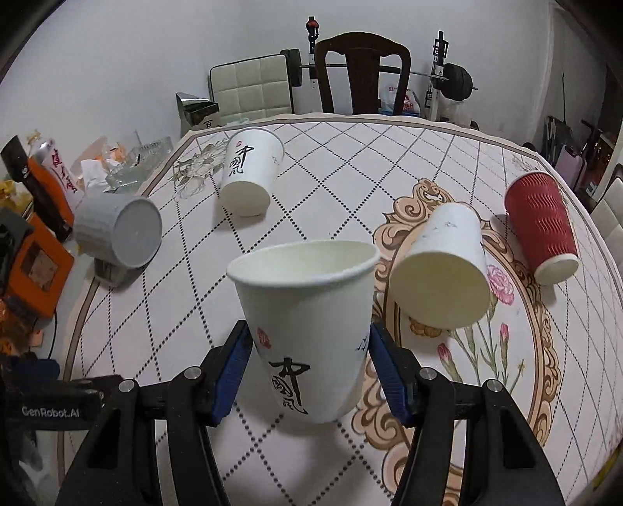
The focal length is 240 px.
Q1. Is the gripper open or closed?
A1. Open, around a cup

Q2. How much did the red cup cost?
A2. I can't tell the red cup's price from the photo.

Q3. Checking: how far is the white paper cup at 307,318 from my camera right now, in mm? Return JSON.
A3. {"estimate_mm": 81}

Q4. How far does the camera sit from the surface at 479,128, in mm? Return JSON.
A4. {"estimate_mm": 1685}

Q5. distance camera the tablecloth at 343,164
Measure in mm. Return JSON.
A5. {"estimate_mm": 295}

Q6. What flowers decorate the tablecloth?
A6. Pink flowers with green stems are printed on it, inside a brown ornamental frame.

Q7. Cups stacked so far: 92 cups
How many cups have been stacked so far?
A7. So far, 92 cups have been stacked.

